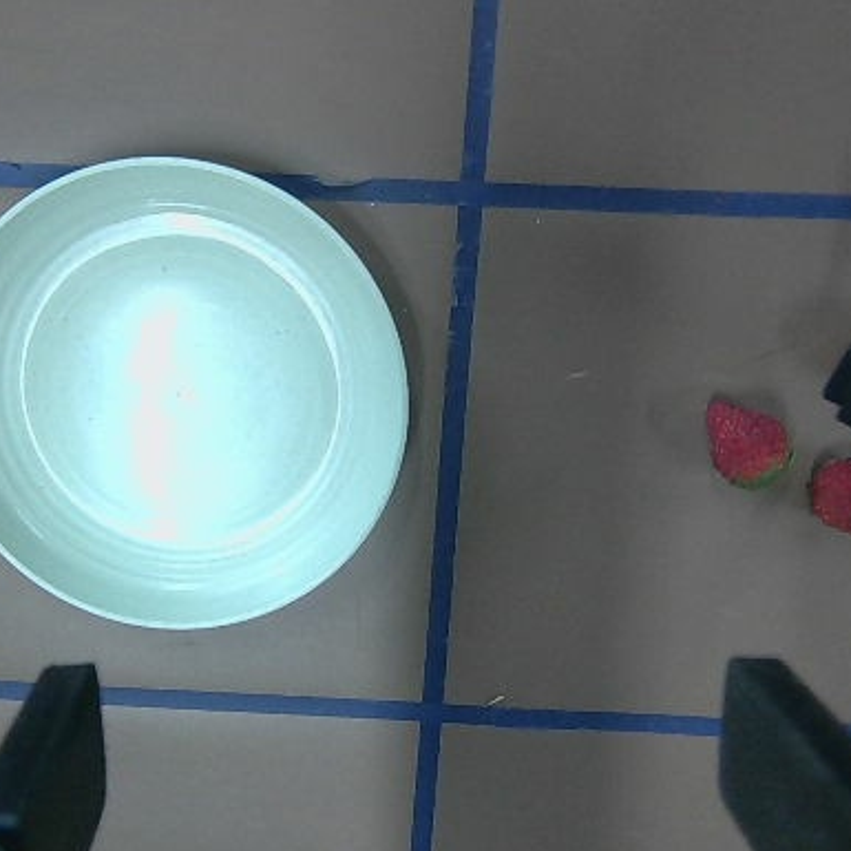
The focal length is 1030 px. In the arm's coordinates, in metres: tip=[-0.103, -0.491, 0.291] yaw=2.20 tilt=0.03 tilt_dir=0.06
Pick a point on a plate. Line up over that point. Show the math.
Plate: at (169, 374)
Where the gripper would land: (390, 374)
Error right in the picture ≈ -0.093 m
Error up in the picture ≈ -0.002 m
Picture right, in the arm's axes = (cos(yaw), sin(yaw)) = (cos(2.20), sin(2.20)) = (-0.589, 0.808)
Picture up, in the arm's axes = (-sin(yaw), cos(yaw)) = (-0.808, -0.589)
Move = error right · picture right + error up · picture up = -0.093 · (-0.589, 0.808) + (-0.002) · (-0.808, -0.589) = (0.056, -0.074) m
Goal = tip + move = (-0.103, -0.491) + (0.056, -0.074) = (-0.047, -0.565) m
Distance to move = √(0.056² + (-0.074)²) = 0.093 m
Lined up already (within 0.02 m)? 0.093 ≥ 0.02, so no
